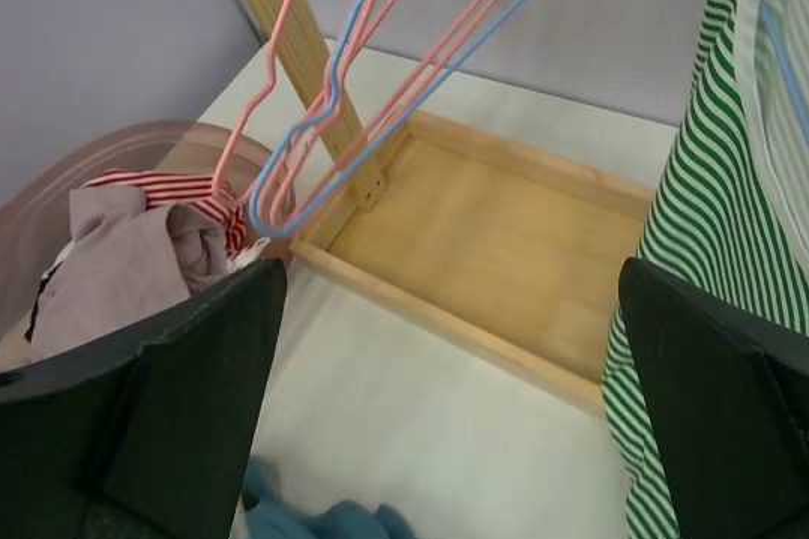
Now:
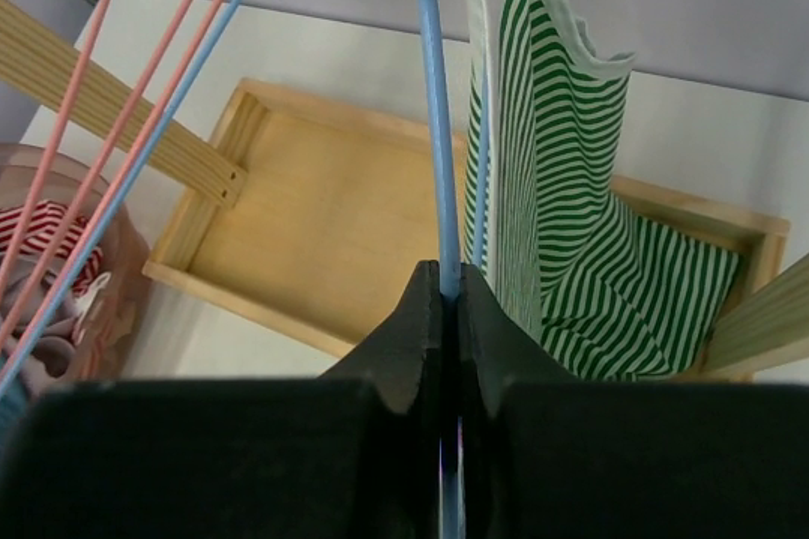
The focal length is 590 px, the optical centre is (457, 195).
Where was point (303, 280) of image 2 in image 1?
[429, 277]
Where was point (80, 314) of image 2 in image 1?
[237, 270]
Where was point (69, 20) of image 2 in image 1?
[239, 51]
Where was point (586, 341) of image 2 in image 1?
hidden
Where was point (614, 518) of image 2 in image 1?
on the gripper
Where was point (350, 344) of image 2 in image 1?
[478, 329]
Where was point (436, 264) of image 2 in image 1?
on the gripper
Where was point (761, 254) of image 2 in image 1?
out of view
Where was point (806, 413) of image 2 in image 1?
on the gripper
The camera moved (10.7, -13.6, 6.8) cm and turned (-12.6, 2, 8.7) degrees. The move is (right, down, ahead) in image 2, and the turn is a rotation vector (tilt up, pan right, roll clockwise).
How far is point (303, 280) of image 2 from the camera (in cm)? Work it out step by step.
Match in image 1: (429, 277)
Lens distortion: small
Corrected for the turn = (429, 277) rotated by (12.6, -2, -8.7) degrees = (411, 152)
Shift in y = 152 - 280 = -128 px
Pixels from centre = 152 - 195 = -43 px
Depth = (focal length * move down - pixels from centre * move ahead) / shift = (590 * (-13.6) - (-43) * 6.8) / (-128) = (-8024 - (-292.4)) / (-128) = -7731.6 / (-128) = 60.4 cm
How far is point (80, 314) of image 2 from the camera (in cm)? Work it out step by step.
Match in image 1: (237, 270)
Lens distortion: small
Corrected for the turn = (237, 270) rotated by (12.6, -2, -8.7) degrees = (220, 174)
Shift in x = 220 - 80 = 140 px
Pixels from centre = 220 - 457 = -237 px
Depth = (focal length * move right - pixels from centre * move ahead) / shift = (590 * 10.7 - (-237) * 6.8) / 140 = (6313 - (-1611.6)) / 140 = 7924.6 / 140 = 56.6 cm
